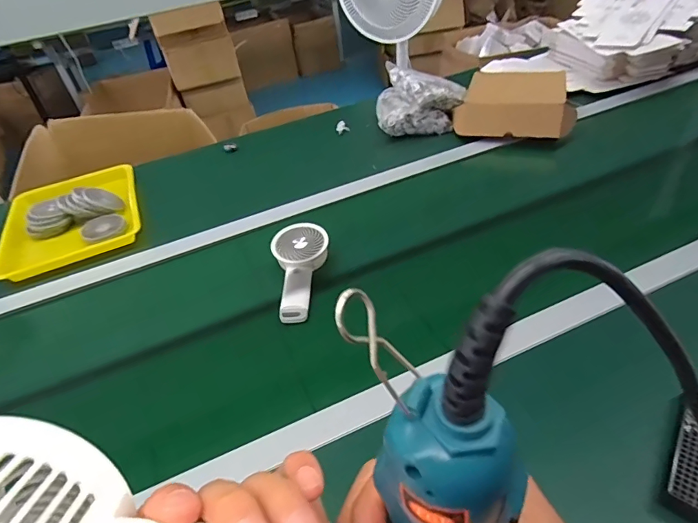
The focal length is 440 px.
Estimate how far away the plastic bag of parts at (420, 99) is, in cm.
103.0
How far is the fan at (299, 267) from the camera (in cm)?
68.9
